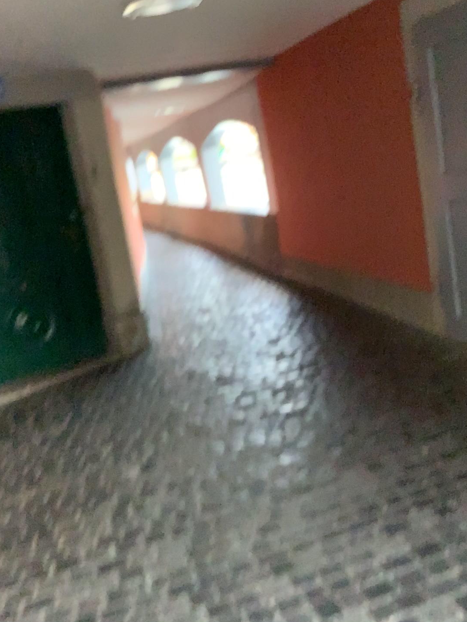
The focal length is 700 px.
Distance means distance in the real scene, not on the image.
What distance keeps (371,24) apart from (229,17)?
1.04m

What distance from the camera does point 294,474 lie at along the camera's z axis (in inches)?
118

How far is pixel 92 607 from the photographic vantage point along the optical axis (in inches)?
92.5

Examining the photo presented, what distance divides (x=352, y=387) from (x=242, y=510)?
1.32m

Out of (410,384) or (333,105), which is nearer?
(410,384)

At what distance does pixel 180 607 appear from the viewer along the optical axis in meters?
2.27

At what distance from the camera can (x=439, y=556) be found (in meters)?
2.28

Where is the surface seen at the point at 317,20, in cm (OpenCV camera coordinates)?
(53, -186, 445)

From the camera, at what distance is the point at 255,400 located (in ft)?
13.1

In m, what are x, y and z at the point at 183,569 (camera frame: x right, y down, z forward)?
(-0.17, 0.91, 2.48)

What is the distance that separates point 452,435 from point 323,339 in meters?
1.74

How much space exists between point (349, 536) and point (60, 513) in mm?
1281

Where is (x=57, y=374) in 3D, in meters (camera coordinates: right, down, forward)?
(-1.23, 0.44, 4.96)

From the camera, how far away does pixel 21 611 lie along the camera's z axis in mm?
2409

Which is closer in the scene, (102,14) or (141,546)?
(141,546)

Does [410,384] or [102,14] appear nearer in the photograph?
[102,14]

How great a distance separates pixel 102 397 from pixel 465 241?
7.91 feet

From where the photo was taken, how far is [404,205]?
444 centimetres

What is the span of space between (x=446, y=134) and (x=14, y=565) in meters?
3.01

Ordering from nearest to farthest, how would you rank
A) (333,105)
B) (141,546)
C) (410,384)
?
(141,546) < (410,384) < (333,105)

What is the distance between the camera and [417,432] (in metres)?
3.20

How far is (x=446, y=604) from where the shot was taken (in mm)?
2055

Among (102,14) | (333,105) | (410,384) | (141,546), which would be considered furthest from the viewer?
(333,105)
